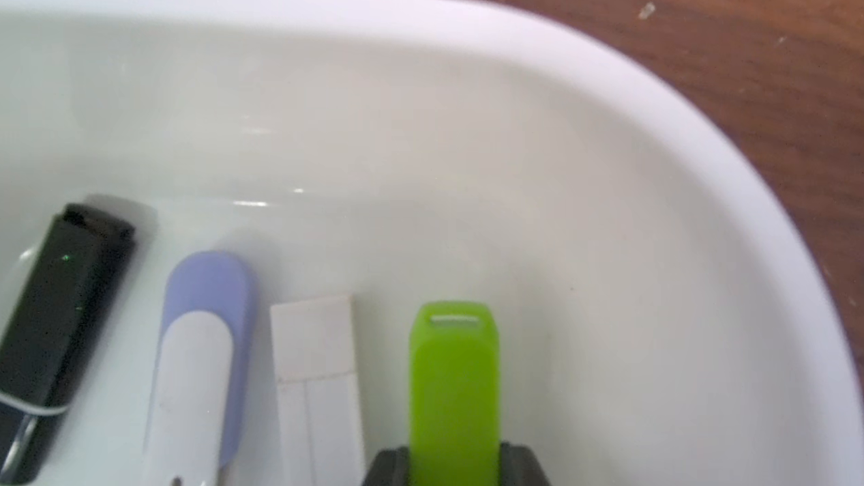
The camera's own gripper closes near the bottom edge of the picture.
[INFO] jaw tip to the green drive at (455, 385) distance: 0.025 m.
